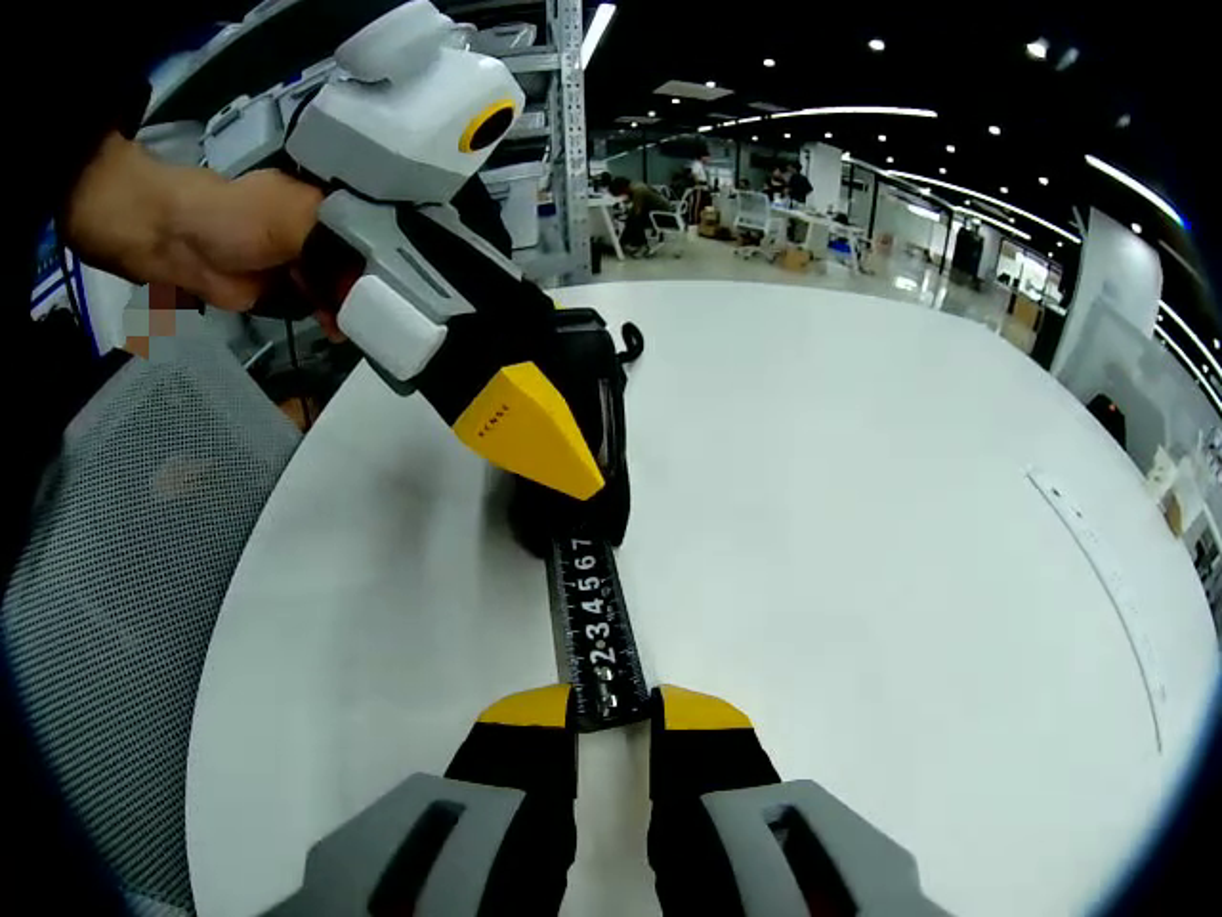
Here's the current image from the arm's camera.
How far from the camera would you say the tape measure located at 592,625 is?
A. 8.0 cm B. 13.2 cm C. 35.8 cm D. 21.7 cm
B.
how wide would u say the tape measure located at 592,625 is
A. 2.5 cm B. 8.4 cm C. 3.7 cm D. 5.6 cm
A.
